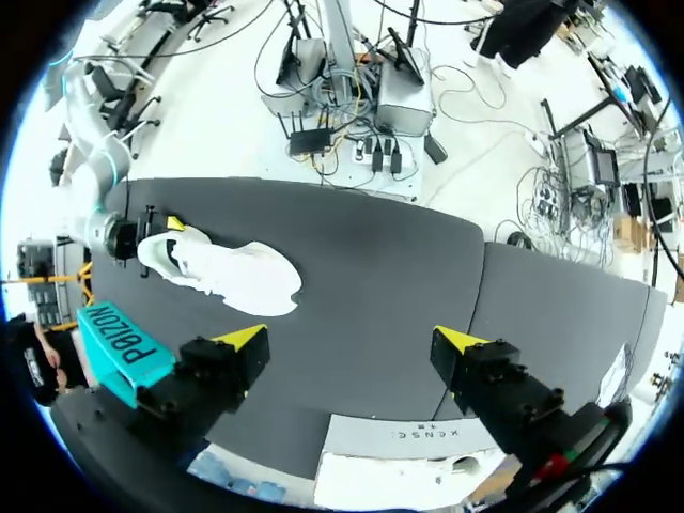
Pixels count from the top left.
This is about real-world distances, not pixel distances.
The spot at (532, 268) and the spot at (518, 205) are 39.9 in apart.
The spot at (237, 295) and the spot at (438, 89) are 59.5 in apart.
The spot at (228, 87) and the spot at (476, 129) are 68.6 in apart.
